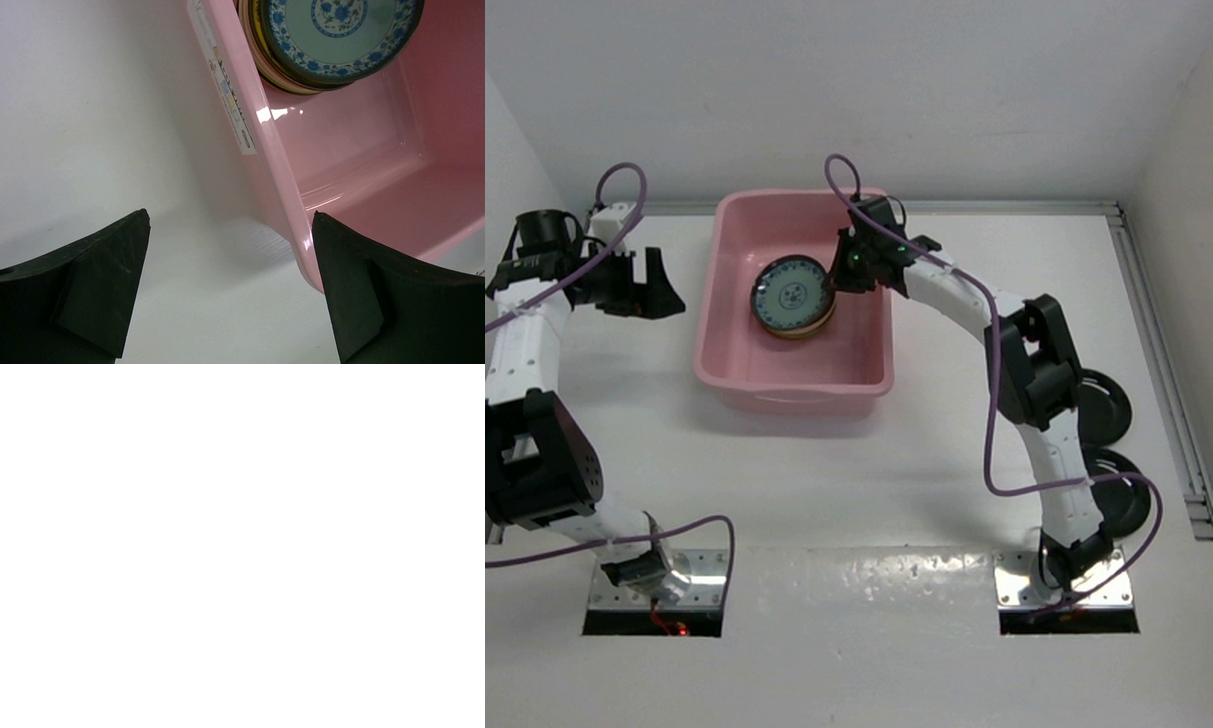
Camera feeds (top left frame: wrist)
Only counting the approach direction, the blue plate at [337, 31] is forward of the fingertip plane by 22.1 cm.
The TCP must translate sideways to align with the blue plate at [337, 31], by 10.0 cm to the right.
